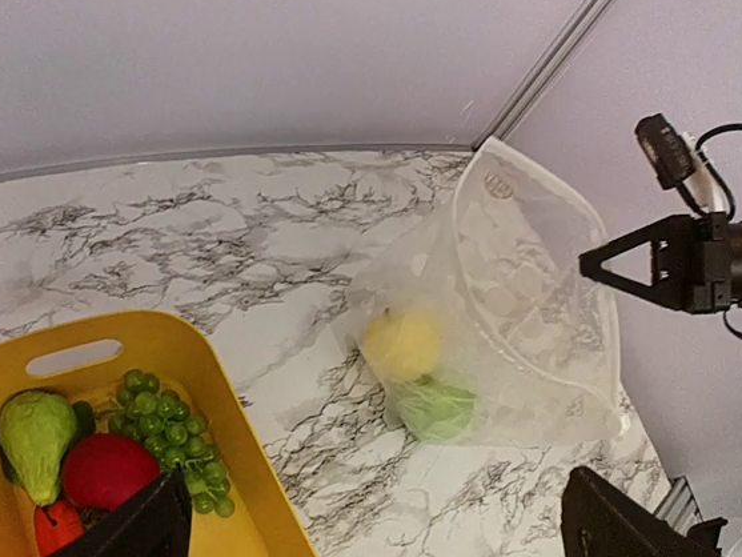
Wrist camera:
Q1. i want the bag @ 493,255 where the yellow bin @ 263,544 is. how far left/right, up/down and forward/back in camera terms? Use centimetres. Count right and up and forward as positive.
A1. -18.2, -24.2, -0.5

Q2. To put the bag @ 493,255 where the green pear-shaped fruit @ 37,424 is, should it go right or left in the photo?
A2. left

